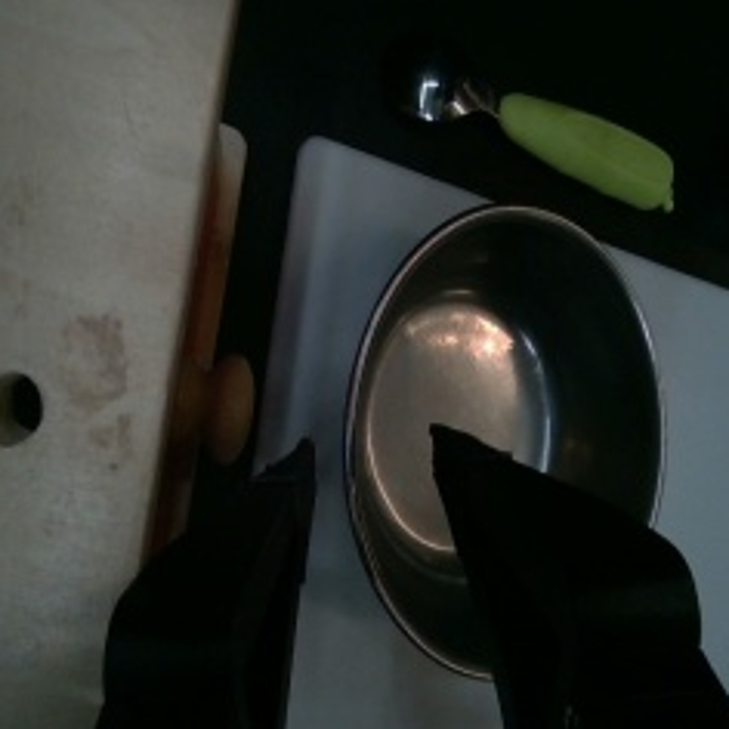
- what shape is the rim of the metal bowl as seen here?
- The rim looks oval.
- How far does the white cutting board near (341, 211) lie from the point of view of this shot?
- 204 mm.
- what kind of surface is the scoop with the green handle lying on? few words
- a dark, black surface
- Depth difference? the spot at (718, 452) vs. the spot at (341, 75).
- 50 mm.
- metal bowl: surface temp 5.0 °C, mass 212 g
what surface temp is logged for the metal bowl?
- The metal bowl's surface temp is logged as 5.0 °C.
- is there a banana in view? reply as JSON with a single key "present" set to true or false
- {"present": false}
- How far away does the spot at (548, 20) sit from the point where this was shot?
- 226 mm.
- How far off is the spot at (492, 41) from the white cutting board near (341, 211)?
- 93 mm.
